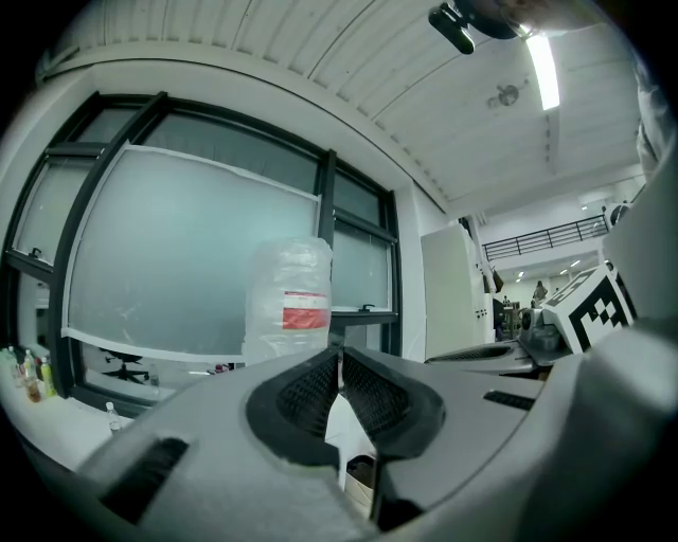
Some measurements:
(1) Give a pixel on a bottle, and its distance along the optical axis in centimetres.
Solution: x=291, y=303, 39.1 centimeters
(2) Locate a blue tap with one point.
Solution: Not in the image.
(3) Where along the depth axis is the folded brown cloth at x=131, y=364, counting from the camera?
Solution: Folded brown cloth not visible.
